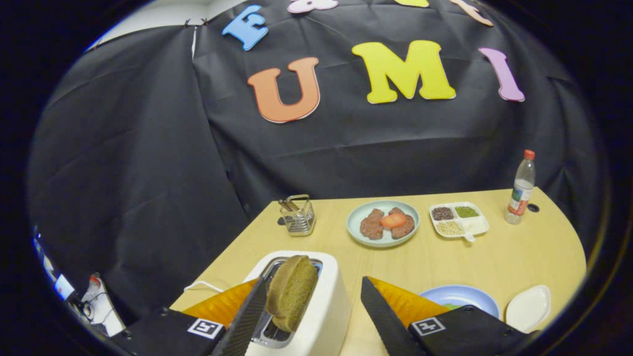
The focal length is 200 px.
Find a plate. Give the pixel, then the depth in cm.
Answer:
(382, 223), 49.1 cm

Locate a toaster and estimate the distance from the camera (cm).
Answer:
(304, 319), 14.1 cm

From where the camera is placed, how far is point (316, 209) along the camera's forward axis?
68.8cm

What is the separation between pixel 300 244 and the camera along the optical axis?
19.60 inches

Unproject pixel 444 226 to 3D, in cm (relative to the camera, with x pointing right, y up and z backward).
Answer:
(33.3, -13.7, -41.5)

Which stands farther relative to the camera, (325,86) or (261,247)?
(325,86)

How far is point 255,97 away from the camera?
75.9 centimetres

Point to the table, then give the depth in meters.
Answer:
(472, 263), 0.284 meters

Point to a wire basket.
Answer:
(296, 215)

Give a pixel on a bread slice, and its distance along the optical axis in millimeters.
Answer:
(291, 292), 149 millimeters

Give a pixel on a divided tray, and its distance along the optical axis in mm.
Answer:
(459, 220), 412 mm

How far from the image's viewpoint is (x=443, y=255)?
0.341 metres

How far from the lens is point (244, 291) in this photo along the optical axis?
4.14 inches

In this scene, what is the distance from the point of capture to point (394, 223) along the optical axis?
47.1 centimetres

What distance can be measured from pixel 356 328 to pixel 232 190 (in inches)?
34.74

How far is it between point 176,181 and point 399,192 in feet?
3.046

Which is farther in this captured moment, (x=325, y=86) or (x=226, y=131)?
(x=226, y=131)

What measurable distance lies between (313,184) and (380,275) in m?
0.551

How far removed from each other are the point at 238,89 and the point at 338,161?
1.957ft

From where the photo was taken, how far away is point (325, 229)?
1.828 ft

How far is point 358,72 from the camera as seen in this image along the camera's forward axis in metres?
0.634

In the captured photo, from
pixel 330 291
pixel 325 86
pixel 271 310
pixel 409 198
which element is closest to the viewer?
pixel 271 310

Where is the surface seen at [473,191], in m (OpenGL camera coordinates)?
(0.572, -0.041, -0.541)
